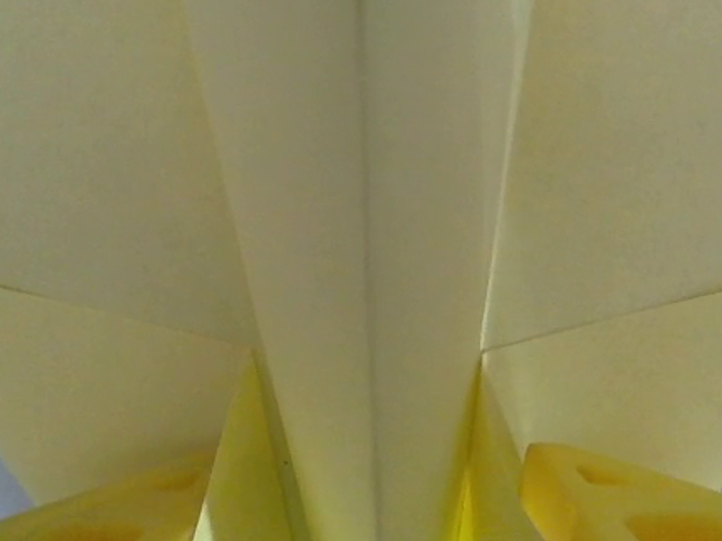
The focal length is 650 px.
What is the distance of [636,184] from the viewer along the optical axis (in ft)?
0.285

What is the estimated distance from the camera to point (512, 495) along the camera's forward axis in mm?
77

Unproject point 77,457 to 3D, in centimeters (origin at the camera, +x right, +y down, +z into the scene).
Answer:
(-4.0, 2.6, 9.3)

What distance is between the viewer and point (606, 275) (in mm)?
89

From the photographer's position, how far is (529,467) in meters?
0.089

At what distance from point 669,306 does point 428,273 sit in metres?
0.034

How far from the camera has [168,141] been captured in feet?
0.279

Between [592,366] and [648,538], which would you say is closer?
[648,538]

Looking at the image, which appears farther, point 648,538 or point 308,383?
point 308,383

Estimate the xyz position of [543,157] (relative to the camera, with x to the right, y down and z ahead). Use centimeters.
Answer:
(2.5, -1.5, 8.6)

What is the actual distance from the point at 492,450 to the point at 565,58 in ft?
0.172

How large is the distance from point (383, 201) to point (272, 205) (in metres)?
0.015

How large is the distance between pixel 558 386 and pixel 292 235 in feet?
0.140

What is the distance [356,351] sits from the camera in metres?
0.090

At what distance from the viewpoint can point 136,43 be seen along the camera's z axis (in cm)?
8.3

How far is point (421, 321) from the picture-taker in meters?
0.089

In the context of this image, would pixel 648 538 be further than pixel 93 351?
No

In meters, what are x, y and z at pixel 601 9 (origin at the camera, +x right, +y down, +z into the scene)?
(0.032, -0.034, 0.083)

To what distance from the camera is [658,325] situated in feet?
0.295

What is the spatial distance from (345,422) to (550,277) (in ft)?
0.114

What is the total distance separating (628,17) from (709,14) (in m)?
0.011
